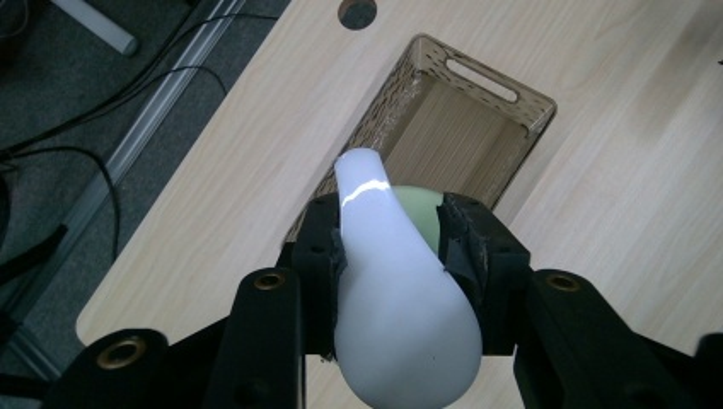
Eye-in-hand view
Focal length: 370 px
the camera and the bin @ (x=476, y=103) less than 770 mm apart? yes
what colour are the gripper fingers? black
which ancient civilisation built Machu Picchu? the Inca
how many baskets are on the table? just one
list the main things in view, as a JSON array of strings ["gripper", "smooth rounded object with a narrow neck", "pale green object", "basket", "table", "cables", "carpet"]
